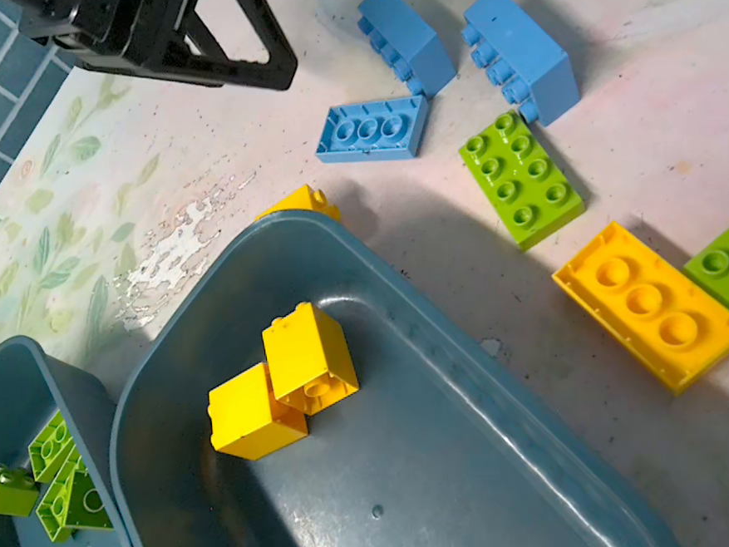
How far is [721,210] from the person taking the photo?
246 millimetres

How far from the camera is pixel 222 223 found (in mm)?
393

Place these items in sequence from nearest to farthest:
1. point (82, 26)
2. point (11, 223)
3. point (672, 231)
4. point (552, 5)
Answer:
1. point (82, 26)
2. point (672, 231)
3. point (552, 5)
4. point (11, 223)

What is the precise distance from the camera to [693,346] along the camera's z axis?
22.1 centimetres

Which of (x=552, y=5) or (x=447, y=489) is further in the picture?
(x=552, y=5)

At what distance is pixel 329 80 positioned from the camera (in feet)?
1.291

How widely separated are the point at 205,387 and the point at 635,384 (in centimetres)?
20.7

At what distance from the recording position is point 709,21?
281mm

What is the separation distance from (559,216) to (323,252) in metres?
0.107

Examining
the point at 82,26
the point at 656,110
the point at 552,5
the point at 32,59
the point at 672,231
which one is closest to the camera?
the point at 82,26

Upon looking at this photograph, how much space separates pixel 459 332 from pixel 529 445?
0.213ft

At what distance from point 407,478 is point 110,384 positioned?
0.799 ft

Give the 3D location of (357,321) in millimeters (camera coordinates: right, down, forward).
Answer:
(-5, 26, 302)

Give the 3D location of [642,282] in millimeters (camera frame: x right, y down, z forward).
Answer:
(109, 5, 239)

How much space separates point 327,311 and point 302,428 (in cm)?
6.3

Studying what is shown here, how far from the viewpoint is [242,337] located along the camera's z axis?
0.303 meters

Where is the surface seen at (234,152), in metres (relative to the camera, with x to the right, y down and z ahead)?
(-0.097, -0.081, 0.414)

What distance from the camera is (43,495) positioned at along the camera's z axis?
368 millimetres

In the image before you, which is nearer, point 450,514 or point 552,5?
point 450,514

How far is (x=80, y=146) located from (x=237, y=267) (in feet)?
1.167

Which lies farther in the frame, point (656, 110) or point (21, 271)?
point (21, 271)

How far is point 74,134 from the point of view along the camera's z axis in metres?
0.558

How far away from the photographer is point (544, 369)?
0.827 feet
